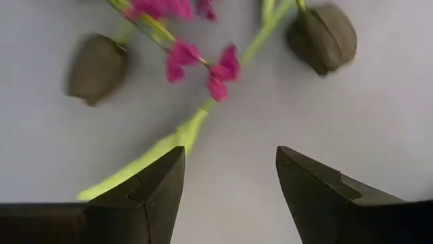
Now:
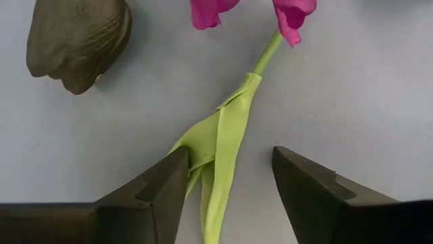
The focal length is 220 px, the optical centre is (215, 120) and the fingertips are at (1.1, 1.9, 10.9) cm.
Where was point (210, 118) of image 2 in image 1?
[173, 136]
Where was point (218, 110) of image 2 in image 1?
[178, 131]
